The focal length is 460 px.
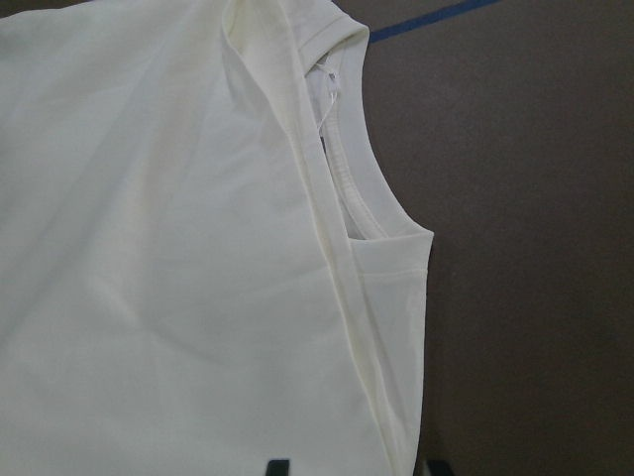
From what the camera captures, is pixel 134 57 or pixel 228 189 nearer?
pixel 228 189

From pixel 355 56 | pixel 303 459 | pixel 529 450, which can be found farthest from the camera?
pixel 355 56

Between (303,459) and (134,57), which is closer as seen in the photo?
(303,459)

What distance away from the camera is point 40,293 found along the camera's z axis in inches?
12.08

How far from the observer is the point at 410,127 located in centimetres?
28.8

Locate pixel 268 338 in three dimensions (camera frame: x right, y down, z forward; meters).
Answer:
(-0.027, 0.056, 0.251)

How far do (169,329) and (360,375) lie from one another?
116 millimetres

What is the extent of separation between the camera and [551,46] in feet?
0.94

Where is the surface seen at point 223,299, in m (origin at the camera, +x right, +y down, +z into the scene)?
(-0.055, 0.037, 0.268)

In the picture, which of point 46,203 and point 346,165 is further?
point 46,203

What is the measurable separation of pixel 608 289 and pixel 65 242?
0.33 meters

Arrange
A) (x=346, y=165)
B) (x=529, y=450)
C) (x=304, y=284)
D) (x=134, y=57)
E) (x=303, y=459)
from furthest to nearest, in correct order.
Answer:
(x=134, y=57)
(x=346, y=165)
(x=304, y=284)
(x=303, y=459)
(x=529, y=450)

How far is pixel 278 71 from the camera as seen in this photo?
33.1 cm

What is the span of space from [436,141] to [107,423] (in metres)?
0.25

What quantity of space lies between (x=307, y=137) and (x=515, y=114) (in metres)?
0.13

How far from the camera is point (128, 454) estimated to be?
245mm

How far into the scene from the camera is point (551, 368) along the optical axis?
0.21 meters

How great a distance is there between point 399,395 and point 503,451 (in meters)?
0.05

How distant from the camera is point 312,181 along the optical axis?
284 mm

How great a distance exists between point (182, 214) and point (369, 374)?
0.520ft

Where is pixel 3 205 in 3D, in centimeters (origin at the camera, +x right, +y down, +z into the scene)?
(-24.3, -2.4, 35.2)

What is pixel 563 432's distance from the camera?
0.20 metres

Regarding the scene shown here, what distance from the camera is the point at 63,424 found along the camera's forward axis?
26.2 cm
